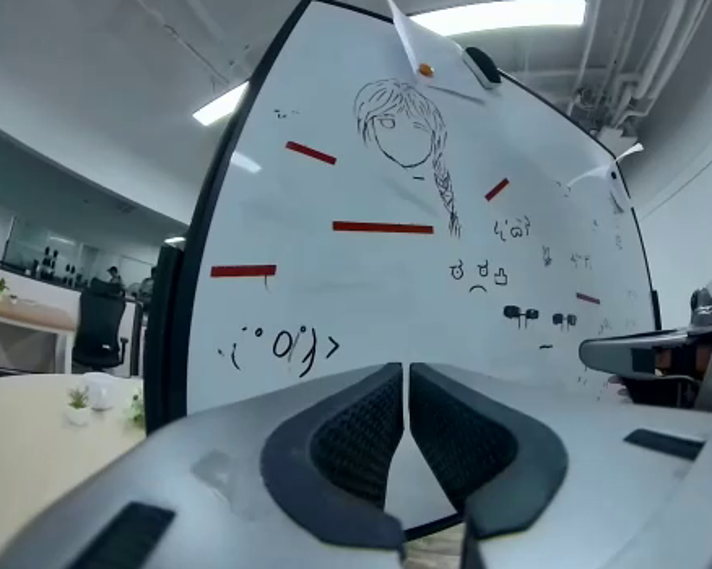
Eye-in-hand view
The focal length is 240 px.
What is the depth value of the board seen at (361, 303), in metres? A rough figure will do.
It's 0.26 m away.
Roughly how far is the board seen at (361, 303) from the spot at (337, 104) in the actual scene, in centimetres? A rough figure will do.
Roughly 27 cm in a straight line.
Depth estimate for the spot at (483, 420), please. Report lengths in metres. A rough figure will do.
About 0.07 m.
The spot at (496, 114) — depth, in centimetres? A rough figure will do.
Approximately 38 cm.
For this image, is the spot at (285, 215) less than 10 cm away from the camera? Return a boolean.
False
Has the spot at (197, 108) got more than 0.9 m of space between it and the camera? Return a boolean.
True
